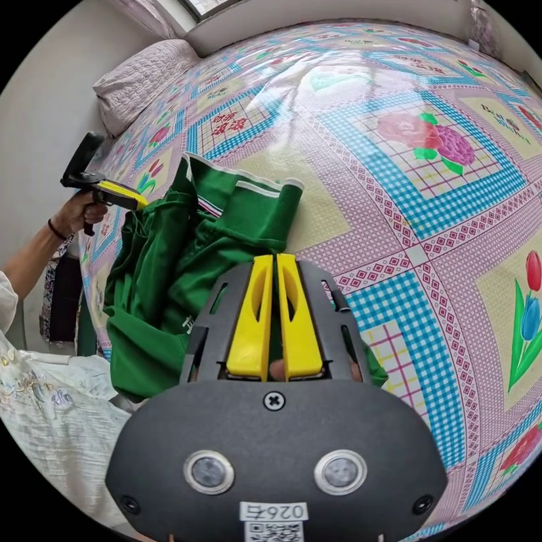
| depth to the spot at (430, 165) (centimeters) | 17.9 |
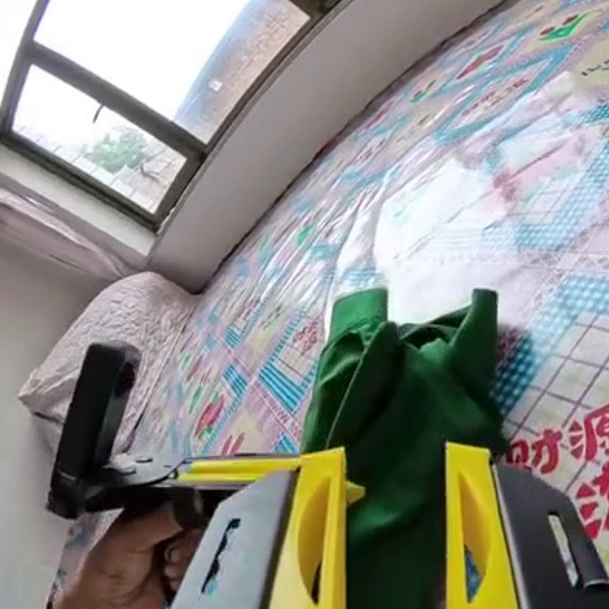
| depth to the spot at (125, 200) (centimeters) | 280.0 |
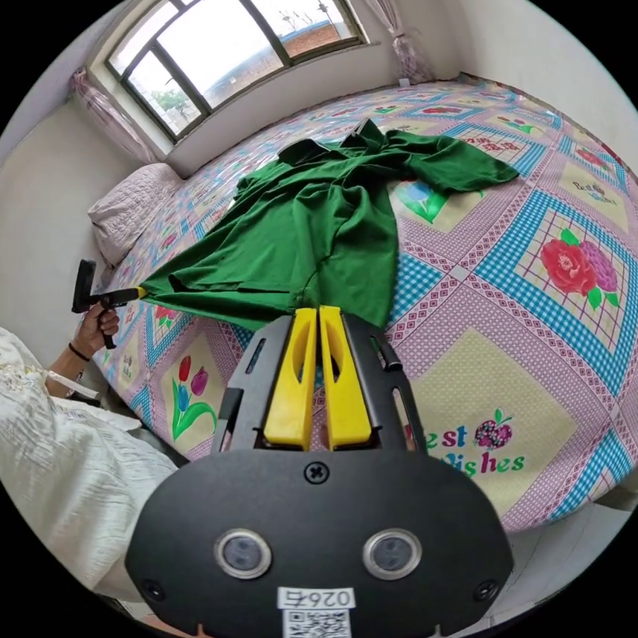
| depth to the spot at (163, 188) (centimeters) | 172.2 |
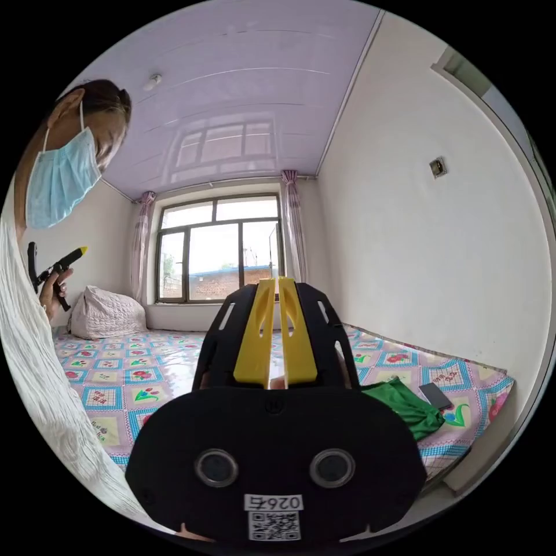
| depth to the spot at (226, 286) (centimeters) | 259.5 |
